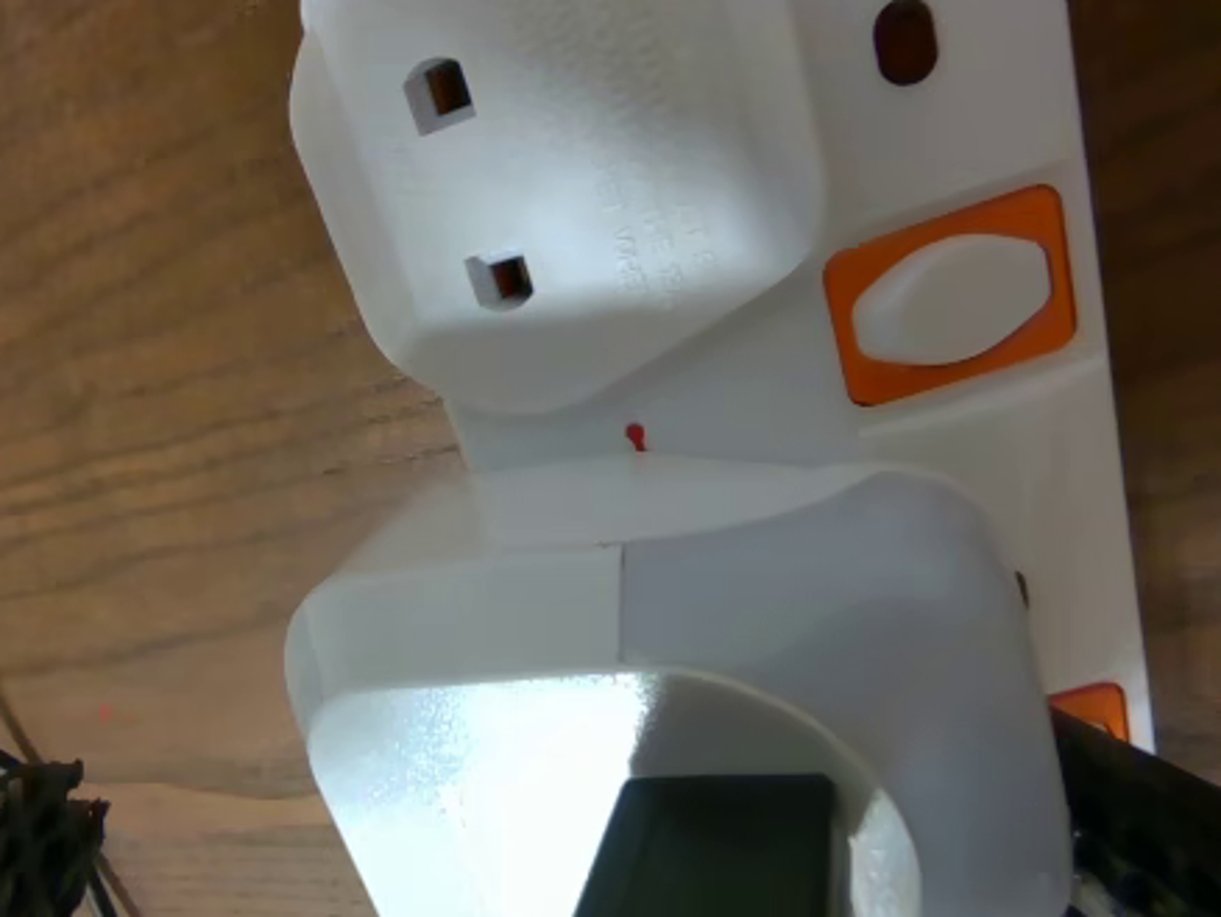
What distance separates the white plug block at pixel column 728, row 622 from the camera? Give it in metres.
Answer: 0.069 metres
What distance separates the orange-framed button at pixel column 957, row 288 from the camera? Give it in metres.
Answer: 0.082 metres
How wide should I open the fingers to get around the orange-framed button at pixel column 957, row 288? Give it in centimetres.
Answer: 1.5 centimetres
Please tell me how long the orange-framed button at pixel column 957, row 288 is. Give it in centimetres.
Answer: 2.1 centimetres
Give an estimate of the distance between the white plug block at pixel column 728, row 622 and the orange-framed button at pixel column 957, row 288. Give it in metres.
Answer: 0.040 metres
